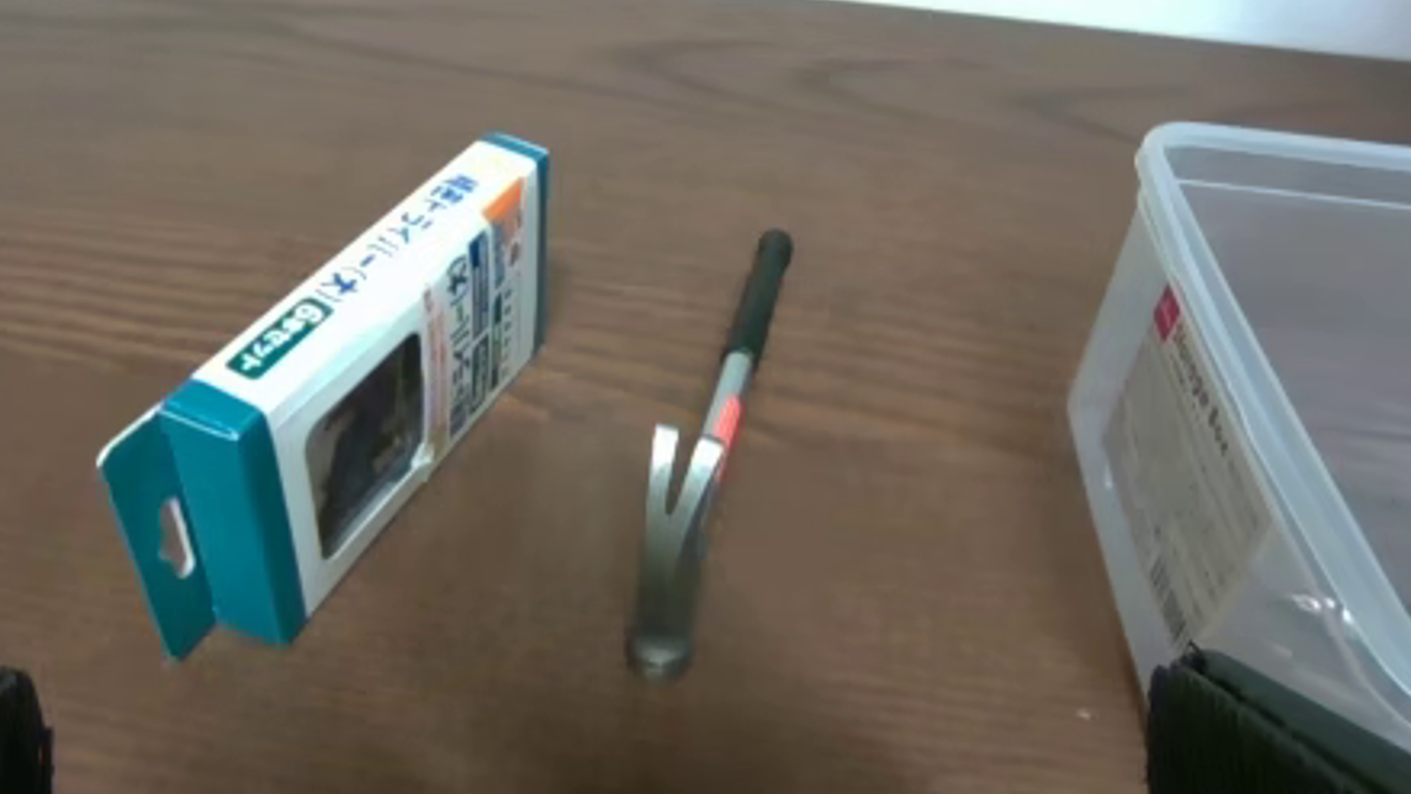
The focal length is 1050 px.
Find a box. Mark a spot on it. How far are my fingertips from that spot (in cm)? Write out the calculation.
Where the fingertips would meet: at (621, 713), depth ≈ 9.5 cm
Box: at (261, 470), depth ≈ 22.3 cm
Ahead = object depth - fingertip depth = 22.3 - 9.5 = 12.8 cm
Right of the fingertips ≈ -7.8 cm
Down from the fingertips ≈ -0.6 cm
Total distance = √(ahead² + right² + down²) = √(12.8² + (-7.8)² + (-0.6)²) = 15.0 cm
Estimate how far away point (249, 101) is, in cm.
46.9
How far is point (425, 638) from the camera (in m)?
0.268
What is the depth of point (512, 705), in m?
0.256
